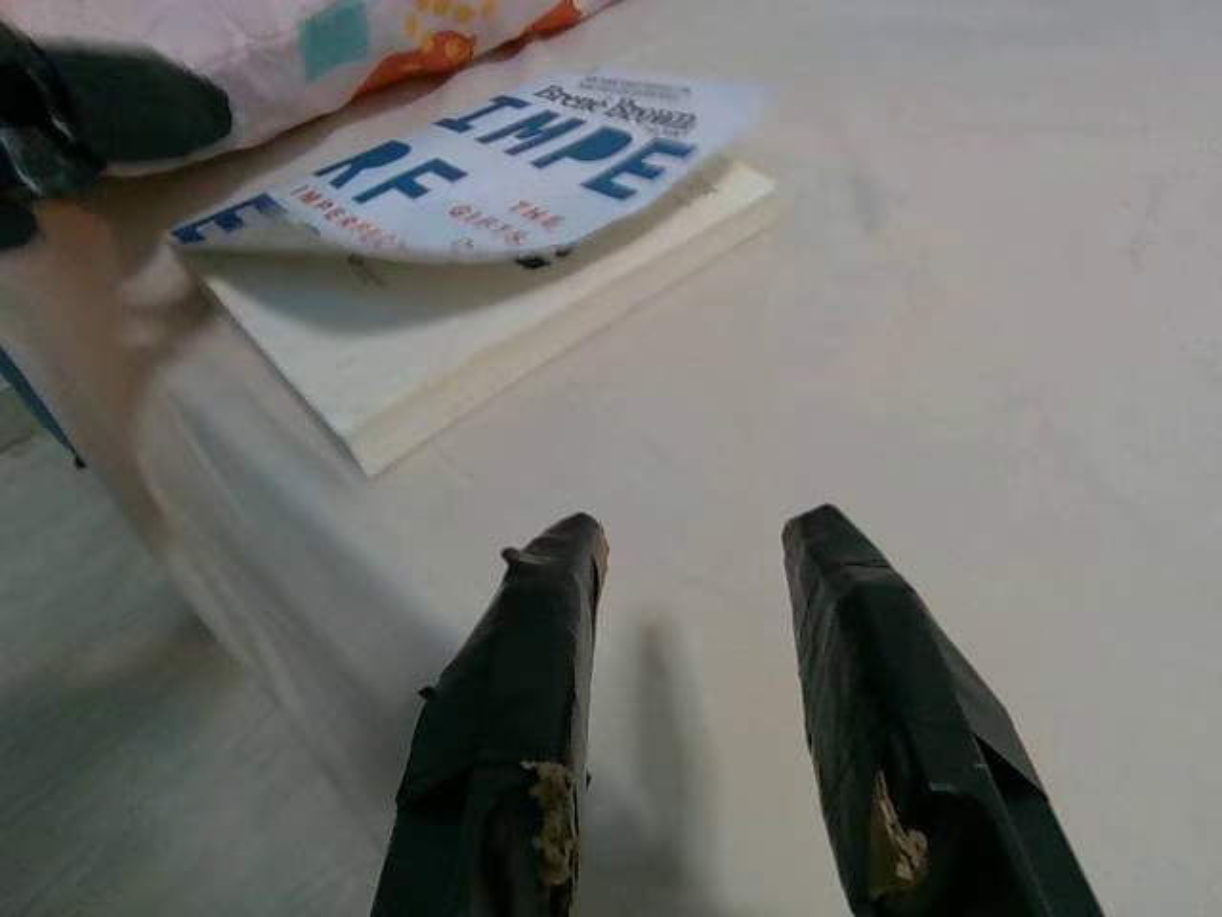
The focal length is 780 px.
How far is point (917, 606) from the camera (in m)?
0.078
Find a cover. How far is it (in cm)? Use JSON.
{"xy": [497, 161], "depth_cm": 29.4}
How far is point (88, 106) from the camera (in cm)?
22.1
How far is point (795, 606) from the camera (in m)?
0.101
